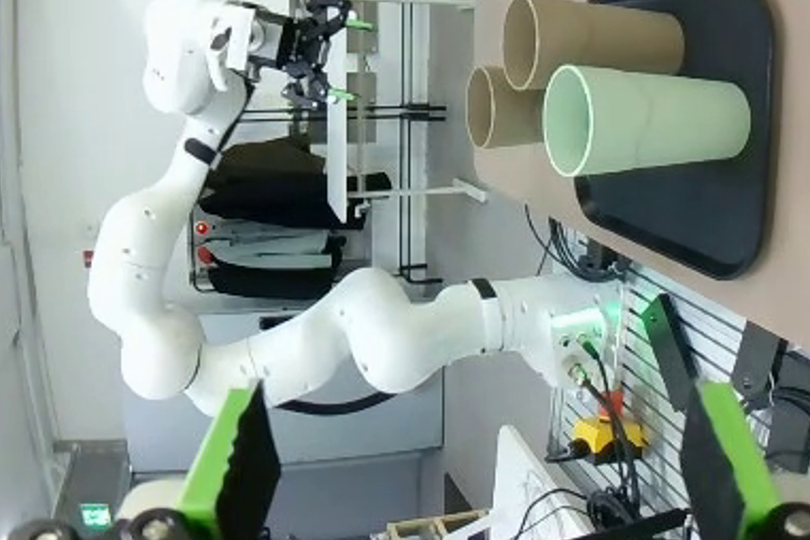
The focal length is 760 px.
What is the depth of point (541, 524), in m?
1.21
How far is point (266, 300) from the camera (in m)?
4.22
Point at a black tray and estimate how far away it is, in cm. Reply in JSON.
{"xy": [702, 213], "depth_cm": 67.2}
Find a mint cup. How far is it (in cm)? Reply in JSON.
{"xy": [613, 120], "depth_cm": 55.1}
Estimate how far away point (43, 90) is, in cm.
408.8
